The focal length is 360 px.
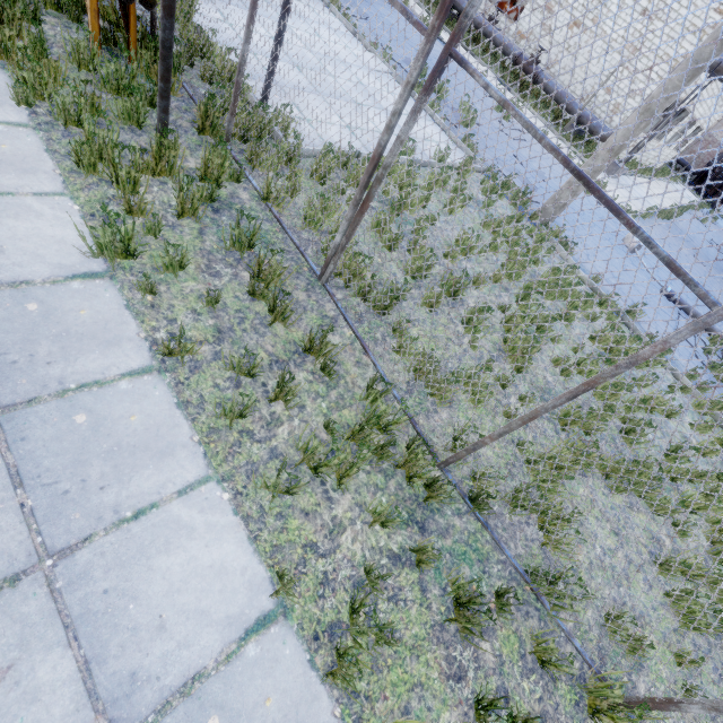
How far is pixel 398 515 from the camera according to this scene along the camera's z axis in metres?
3.14

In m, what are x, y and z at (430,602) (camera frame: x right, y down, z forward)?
(0.55, 1.92, 2.87)

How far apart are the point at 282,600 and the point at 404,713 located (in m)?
1.10

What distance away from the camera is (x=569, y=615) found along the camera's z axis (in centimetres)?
317

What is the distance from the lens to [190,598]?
2223 mm

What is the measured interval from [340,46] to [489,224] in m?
6.90

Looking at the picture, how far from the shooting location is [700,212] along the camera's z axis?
30984 mm

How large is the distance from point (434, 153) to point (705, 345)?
9.17 meters

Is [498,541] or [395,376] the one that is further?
[395,376]

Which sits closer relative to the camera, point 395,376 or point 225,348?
point 225,348

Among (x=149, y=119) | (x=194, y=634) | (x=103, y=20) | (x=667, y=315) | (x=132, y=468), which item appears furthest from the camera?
(x=667, y=315)

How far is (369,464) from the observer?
307 centimetres

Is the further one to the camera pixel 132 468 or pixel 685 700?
pixel 685 700

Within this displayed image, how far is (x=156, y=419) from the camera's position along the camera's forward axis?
2678 mm

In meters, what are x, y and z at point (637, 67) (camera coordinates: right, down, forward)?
(15.23, -16.23, 19.94)

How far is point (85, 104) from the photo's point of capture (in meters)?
3.72

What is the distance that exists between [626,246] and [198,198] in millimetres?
13673

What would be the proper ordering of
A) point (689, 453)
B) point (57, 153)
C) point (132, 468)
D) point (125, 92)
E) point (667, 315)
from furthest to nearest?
point (667, 315)
point (689, 453)
point (125, 92)
point (57, 153)
point (132, 468)

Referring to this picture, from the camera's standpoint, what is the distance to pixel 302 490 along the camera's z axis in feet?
8.82

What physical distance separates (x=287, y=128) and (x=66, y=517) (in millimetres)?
5632

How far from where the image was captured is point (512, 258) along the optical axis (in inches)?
262

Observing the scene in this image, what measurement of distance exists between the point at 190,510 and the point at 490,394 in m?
3.60

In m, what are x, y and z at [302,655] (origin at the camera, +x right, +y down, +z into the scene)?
(-0.38, 1.89, 2.32)
